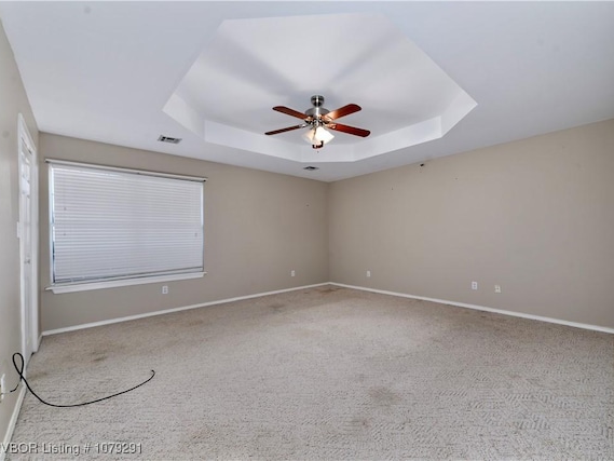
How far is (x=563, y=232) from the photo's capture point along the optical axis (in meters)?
3.62

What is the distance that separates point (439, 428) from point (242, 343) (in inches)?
83.3

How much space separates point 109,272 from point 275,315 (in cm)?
230

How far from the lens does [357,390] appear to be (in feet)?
7.52

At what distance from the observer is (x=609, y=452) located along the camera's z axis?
5.14ft

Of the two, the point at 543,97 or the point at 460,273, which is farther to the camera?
the point at 460,273

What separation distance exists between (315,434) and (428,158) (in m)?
4.41

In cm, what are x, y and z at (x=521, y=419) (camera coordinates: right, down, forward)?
(138, 121, 188)

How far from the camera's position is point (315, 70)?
2.81 meters

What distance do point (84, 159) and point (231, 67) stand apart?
2547mm

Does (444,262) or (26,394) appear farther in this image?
(444,262)

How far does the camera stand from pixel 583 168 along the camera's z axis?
11.4 ft

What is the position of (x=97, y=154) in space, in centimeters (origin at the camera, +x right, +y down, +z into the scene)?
(-273, -99, 411)

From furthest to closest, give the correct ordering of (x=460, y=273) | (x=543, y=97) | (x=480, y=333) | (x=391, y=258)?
(x=391, y=258) → (x=460, y=273) → (x=480, y=333) → (x=543, y=97)

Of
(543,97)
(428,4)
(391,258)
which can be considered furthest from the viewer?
(391,258)

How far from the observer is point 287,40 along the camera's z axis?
2373 millimetres

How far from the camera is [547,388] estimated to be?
7.26 ft

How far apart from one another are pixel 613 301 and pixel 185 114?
17.5 ft

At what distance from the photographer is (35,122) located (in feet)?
11.0

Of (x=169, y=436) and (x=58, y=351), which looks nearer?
(x=169, y=436)

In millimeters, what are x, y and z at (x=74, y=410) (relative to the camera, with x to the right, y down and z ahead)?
(-1577, 1231, 2147)

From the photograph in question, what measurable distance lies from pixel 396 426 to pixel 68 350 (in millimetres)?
3307

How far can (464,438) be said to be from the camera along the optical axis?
1.74 metres
